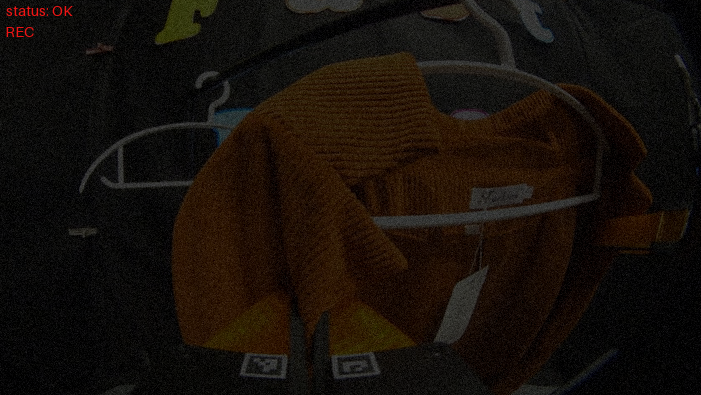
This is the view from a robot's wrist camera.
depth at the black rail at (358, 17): 7.2 in
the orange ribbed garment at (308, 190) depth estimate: 4.1 in
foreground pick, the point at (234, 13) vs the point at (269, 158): the point at (269, 158)
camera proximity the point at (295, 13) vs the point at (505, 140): the point at (505, 140)
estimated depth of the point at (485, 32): 25.1 in
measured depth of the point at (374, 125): 4.3 in
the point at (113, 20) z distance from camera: 20.2 in
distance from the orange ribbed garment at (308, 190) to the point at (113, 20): 49.8 in
